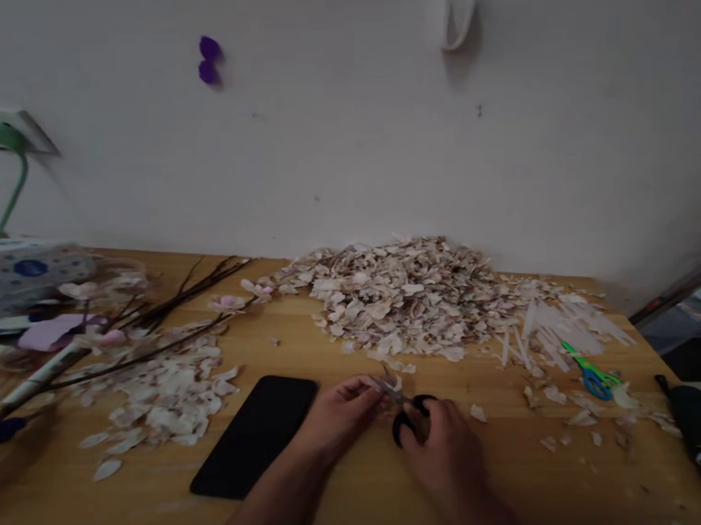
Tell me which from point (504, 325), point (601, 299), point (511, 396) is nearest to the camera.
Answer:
point (511, 396)

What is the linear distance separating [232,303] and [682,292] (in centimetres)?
96.4

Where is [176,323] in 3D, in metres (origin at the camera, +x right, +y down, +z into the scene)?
(-0.279, 0.137, 0.545)

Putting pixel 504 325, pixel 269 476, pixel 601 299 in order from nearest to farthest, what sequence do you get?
pixel 269 476 < pixel 504 325 < pixel 601 299

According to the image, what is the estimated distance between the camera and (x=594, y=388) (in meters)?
0.362

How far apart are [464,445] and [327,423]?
15.2 centimetres

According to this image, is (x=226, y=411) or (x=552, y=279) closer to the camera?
(x=226, y=411)

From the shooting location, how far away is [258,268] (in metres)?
0.680

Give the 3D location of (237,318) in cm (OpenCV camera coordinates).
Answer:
(-19.2, 13.2, 55.7)

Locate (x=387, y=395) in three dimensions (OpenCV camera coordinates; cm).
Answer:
(4.3, 20.9, 32.7)

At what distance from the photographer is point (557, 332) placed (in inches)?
18.34

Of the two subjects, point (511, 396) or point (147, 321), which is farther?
point (147, 321)

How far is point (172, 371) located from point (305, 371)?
18.2cm

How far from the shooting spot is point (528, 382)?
1.258 ft

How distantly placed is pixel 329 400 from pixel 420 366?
165mm

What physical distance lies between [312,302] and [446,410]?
34.4cm

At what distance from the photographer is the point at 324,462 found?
0.291 m

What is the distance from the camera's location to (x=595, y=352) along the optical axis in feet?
1.389

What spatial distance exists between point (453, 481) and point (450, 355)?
0.216 metres

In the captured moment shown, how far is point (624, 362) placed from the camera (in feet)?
1.316

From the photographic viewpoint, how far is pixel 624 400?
338 millimetres

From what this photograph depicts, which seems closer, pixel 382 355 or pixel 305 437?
pixel 305 437

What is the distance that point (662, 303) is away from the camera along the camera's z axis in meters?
0.562
